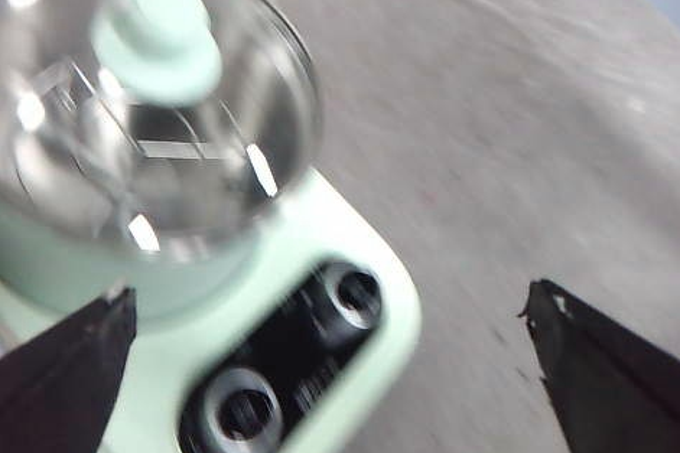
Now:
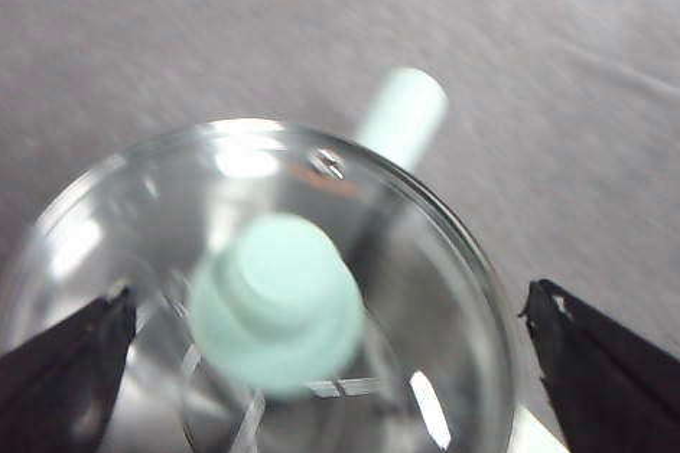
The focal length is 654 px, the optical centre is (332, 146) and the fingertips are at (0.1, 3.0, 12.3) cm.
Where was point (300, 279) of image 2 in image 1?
[179, 20]
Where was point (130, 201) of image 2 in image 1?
out of view
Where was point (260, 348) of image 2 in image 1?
[144, 63]
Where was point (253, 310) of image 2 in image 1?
[144, 32]
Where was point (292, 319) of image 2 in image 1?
[170, 42]
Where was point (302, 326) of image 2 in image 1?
[175, 51]
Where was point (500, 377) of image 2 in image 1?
[312, 128]
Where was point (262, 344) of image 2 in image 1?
[145, 61]
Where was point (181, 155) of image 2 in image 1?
out of view
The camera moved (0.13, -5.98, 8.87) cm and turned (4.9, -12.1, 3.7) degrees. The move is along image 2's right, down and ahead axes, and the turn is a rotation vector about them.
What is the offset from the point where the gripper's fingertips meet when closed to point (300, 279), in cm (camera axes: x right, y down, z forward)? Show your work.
Same point in image 1: (179, 20)
Lens distortion: small
With the camera's turn undone = (179, 20) rotated by (-4.9, 12.1, -3.7) degrees = (315, 85)
Shift in y = 85 - 279 = -194 px
Pixels from centre = 85 - 146 = -61 px
Depth = (focal length * move down - pixels from centre * move ahead) / shift = (654 * (-5.98) - (-61) * 8.87) / (-194) = (-3910.92 - (-541.07)) / (-194) = -3369.85 / (-194) = 17.4 cm
Right of the camera = (x - centre x) * depth / focal length = (300 - 332) * 17.4 / 654 = -0.9 cm
Down from the camera = (y - centre y) * depth / focal length = (279 - 146) * 17.4 / 654 = 3.5 cm
Offset = (right, down, depth) - fingertips = (-0.9, 3.5, 17.4) - (0.1, 3.0, 12.3) = (-1.0, 0.5, 5.1) cm
Is that point where the fingertips would close? no
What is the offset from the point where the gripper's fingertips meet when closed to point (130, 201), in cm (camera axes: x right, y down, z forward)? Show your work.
Same point in image 1: out of view, so can't triangulate
Depth by eye ≈ 22.3 cm
Right of the camera = (x - centre x) * depth / focal length = (130 - 332) * 22.3 / 654 = -6.9 cm
Down from the camera = (y - centre y) * depth / focal length = (201 - 146) * 22.3 / 654 = 1.9 cm
Offset = (right, down, depth) - fingertips = (-6.9, 1.9, 22.3) - (0.1, 3.0, 12.3) = (-7.0, -1.1, 10.0) cm
Is that point where the fingertips would close? no
